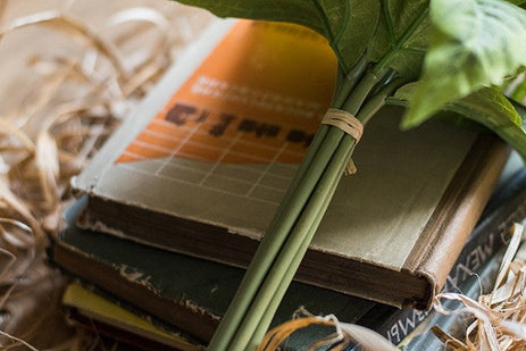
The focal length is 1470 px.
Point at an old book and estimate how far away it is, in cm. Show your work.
Position in the image: (218, 282)
Edges: (58, 265), (504, 241)
Size in the image = sqrt((504 - 58)^2 + (265 - 241)^2) = 447 px
Physical size ≈ 16.5 cm
Distance from the camera = focal length * physical size / size in the image = 1470 * 16.5 / 447 = 54.3 cm
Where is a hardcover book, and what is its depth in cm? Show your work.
Position in the image: (256, 153)
Edges: (119, 130), (481, 211)
Size in the image = sqrt((481 - 119)^2 + (211 - 130)^2) = 371 px
Physical size ≈ 14.0 cm
Distance from the camera = focal length * physical size / size in the image = 1470 * 14.0 / 371 = 55.5 cm
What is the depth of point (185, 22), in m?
0.76
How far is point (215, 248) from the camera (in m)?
0.54
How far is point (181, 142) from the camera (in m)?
0.58
